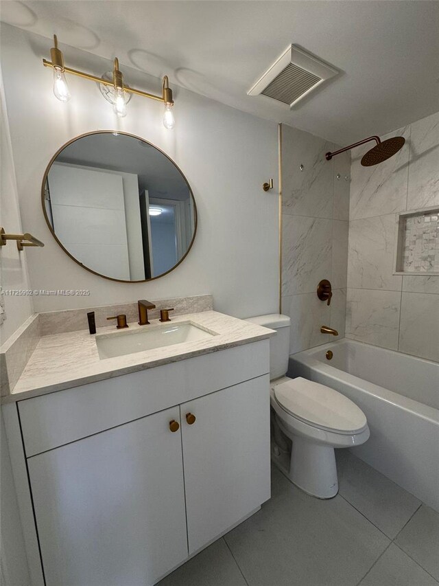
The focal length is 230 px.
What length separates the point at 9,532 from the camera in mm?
551

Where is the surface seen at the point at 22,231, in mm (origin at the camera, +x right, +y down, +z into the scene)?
(-824, -259, 977)

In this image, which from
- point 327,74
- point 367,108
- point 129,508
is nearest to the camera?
point 129,508

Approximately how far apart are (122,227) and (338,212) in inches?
69.4

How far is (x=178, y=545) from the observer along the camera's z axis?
0.87 m

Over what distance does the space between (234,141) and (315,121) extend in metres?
0.62

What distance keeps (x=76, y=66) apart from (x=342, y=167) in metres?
1.93

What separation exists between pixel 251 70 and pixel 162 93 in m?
0.46

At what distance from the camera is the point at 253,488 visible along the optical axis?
1.05 metres

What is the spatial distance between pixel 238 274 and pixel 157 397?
0.98 metres

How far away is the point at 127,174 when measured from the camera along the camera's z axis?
1179mm

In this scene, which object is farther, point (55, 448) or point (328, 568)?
point (328, 568)

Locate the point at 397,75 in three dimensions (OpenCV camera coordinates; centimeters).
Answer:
(93, -113, 122)

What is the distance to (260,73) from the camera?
1167mm

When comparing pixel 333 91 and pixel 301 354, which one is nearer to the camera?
pixel 333 91

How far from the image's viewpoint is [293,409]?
1187mm

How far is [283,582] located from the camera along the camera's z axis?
0.89 metres

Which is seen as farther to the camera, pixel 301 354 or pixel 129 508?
pixel 301 354

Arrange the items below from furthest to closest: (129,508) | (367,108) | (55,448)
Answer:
(367,108) > (129,508) > (55,448)

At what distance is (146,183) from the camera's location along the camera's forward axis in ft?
4.00

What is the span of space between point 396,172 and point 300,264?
991mm

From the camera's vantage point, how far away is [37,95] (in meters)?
0.98

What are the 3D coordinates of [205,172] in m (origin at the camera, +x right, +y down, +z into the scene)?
(-0.08, -0.71, 1.38)
